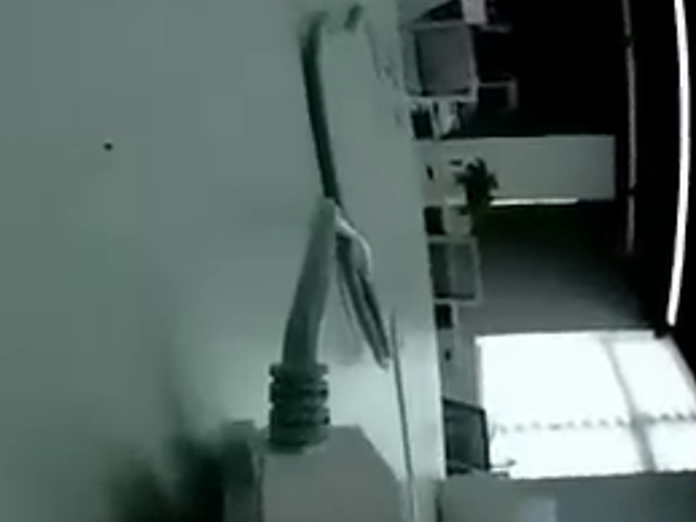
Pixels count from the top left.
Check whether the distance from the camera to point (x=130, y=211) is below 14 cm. yes
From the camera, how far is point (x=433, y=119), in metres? 3.080 m
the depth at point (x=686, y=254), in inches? 152.9 in
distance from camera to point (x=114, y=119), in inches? 3.8 in
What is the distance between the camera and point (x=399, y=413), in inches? 18.8 in
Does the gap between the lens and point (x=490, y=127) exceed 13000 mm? no
